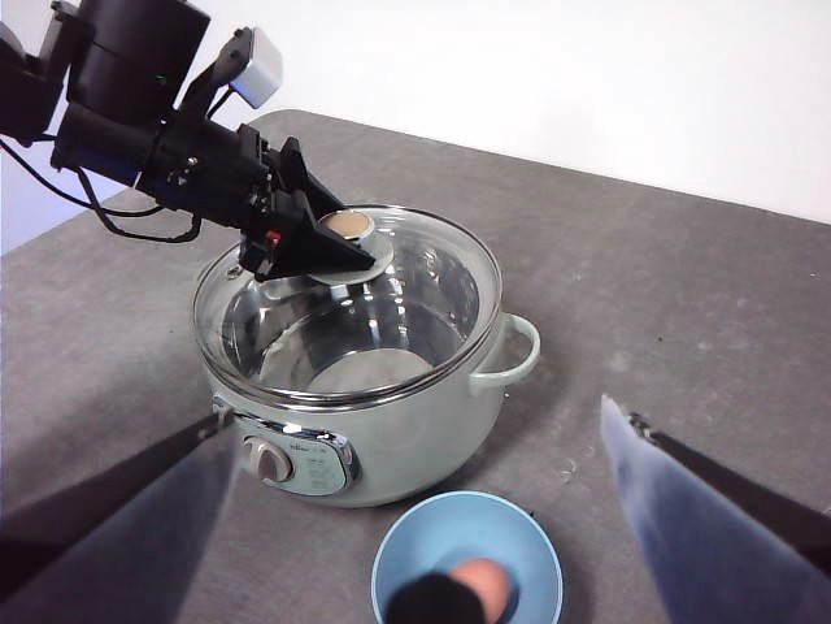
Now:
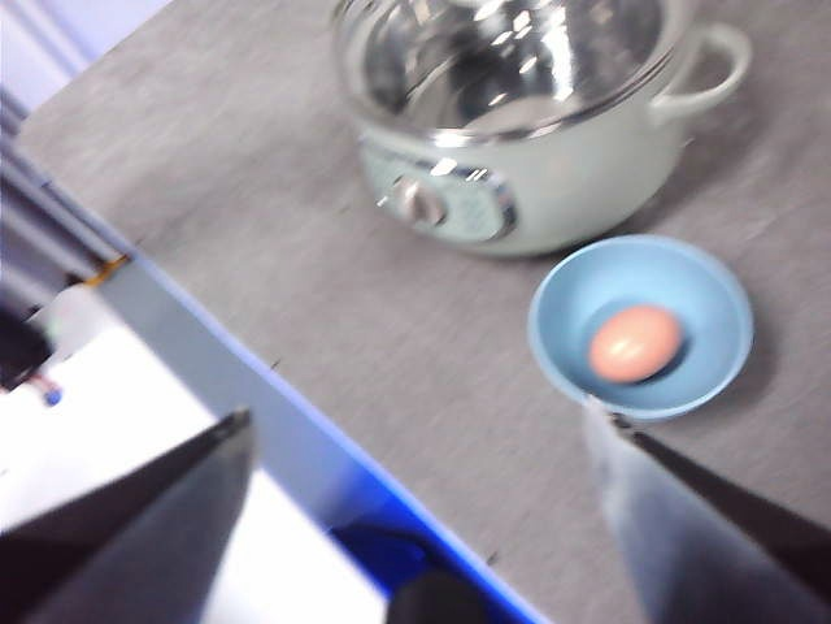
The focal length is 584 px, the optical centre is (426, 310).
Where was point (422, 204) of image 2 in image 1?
[270, 462]
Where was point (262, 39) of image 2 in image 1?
[124, 283]
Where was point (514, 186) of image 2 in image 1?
[357, 446]
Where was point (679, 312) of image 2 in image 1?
[507, 563]
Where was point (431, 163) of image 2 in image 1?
[280, 425]
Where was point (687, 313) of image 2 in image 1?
[513, 564]
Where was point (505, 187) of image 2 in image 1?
[349, 447]
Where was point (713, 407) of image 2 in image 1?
out of view
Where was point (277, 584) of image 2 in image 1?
out of view
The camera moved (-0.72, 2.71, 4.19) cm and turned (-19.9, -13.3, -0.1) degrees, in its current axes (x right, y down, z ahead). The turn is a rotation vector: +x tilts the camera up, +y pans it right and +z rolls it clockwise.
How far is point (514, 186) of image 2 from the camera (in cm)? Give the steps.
In image 1: (357, 446)
Lens distortion: small
With the camera's turn undone = (357, 446) rotated by (19.9, 13.3, 0.1) degrees = (495, 240)
Shift in y = 240 - 186 = 54 px
Pixels from centre = 240 - 310 = -70 px
Depth = (focal length * move down - pixels from centre * move ahead) / shift = (584 * 2.71 - (-70) * 4.19) / 54 = (1582.64 - (-293.3)) / 54 = 1875.94 / 54 = 34.7 cm
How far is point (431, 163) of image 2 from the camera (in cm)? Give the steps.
In image 1: (280, 425)
Lens distortion: small
With the camera's turn undone = (280, 425) rotated by (19.9, 13.3, 0.1) degrees = (420, 219)
Shift in y = 219 - 163 = 56 px
Pixels from centre = 219 - 310 = -91 px
Depth = (focal length * move down - pixels from centre * move ahead) / shift = (584 * 2.71 - (-91) * 4.19) / 56 = (1582.64 - (-381.29)) / 56 = 1963.93 / 56 = 35.1 cm
